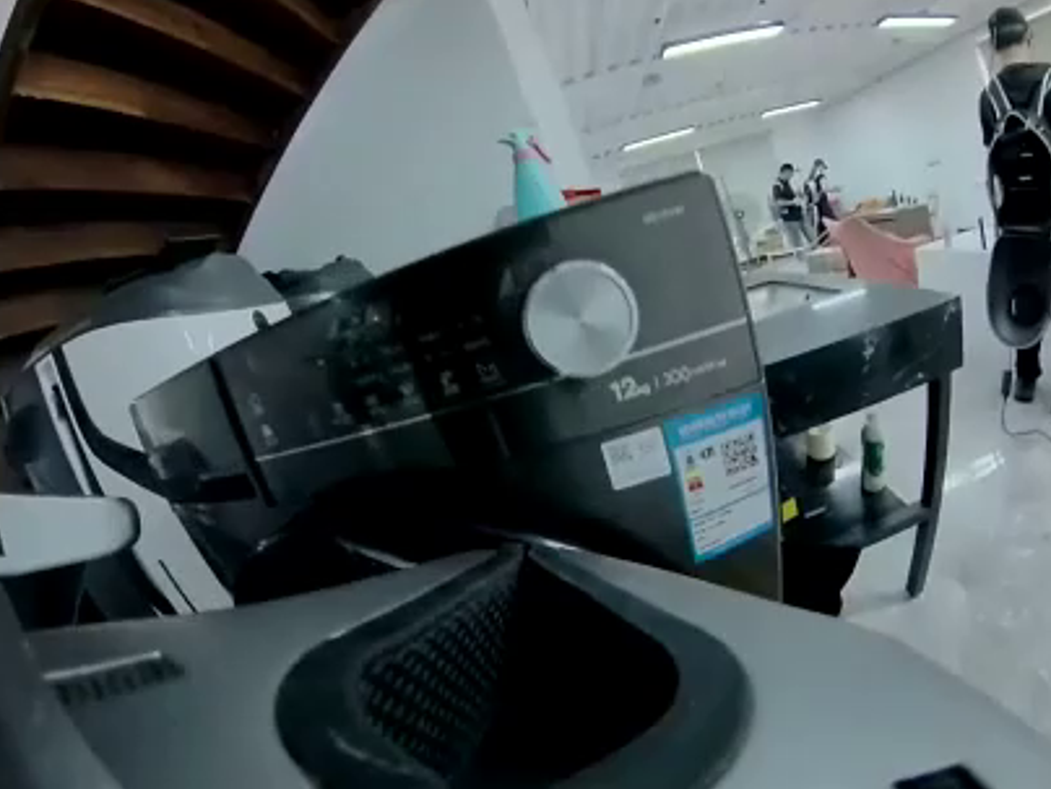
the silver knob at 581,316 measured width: 0.065 meters
